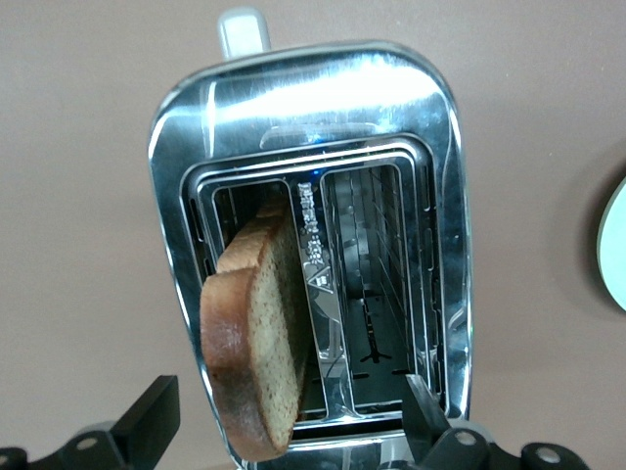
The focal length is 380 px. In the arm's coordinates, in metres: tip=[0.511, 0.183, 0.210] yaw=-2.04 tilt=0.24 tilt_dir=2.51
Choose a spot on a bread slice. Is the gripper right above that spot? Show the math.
Bread slice: pixel (257, 349)
Where the gripper would land: (302, 308)
Error right in the picture: about -0.014 m
Error up in the picture: about 0.018 m, after correcting for the viewing angle (in raw pixels, the point is below the landing spot)
Picture right, in the arm's axes = (cos(yaw), sin(yaw)) = (cos(-2.04), sin(-2.04)) = (-0.452, -0.892)
Picture up, in the arm's axes = (-sin(yaw), cos(yaw)) = (0.892, -0.452)
Move = error right * picture right + error up * picture up = -0.014 * (-0.452, -0.892) + 0.018 * (0.892, -0.452) = (0.022, 0.004) m
Target = tip + move = (0.511, 0.183) + (0.022, 0.004) = (0.533, 0.187) m
Length of the move = sqrt(0.022^2 + 0.004^2) = 0.022 m
Lined up (within 0.02 m)? 0.022 >= 0.02, so no
